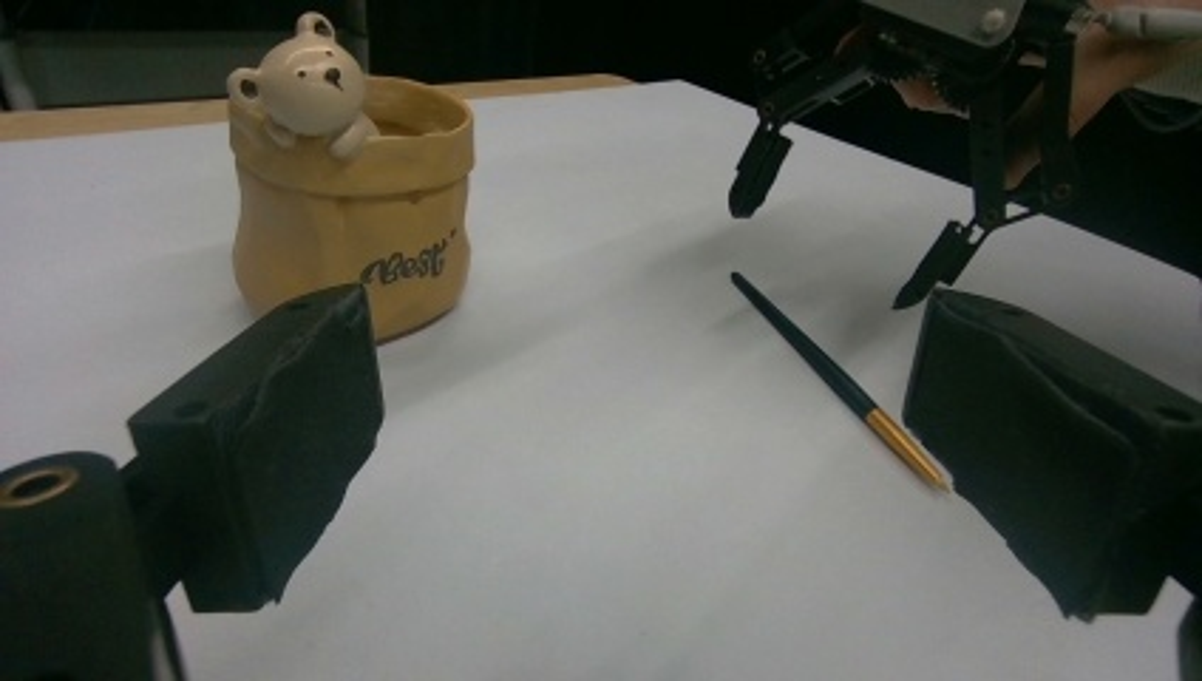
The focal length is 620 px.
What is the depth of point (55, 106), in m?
1.33
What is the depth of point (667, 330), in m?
0.27
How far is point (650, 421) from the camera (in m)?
0.22
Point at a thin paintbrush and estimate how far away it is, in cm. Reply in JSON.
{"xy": [829, 370], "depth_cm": 26.4}
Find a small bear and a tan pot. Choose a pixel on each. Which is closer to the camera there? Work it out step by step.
Small bear: at (304, 86), depth ≈ 16.2 cm
Tan pot: at (355, 214), depth ≈ 19.3 cm
Comparison: 16.2 < 19.3
Closer to the camera: small bear
